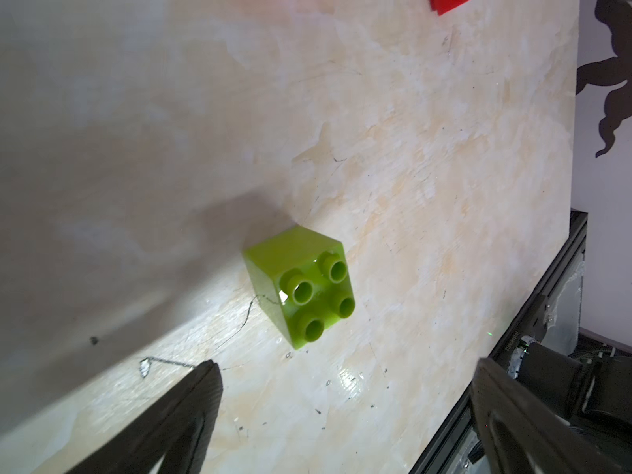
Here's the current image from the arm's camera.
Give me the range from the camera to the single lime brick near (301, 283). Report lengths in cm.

10.2 cm

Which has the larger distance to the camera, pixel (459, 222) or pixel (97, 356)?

pixel (459, 222)

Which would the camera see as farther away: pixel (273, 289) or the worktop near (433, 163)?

the worktop near (433, 163)

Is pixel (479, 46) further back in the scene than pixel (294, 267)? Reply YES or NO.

YES

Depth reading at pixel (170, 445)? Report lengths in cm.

7.9 cm

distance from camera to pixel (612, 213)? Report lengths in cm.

42.0 cm

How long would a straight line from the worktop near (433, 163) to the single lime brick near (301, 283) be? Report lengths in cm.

14.6 cm

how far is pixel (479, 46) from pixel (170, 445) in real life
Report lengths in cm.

28.7 cm

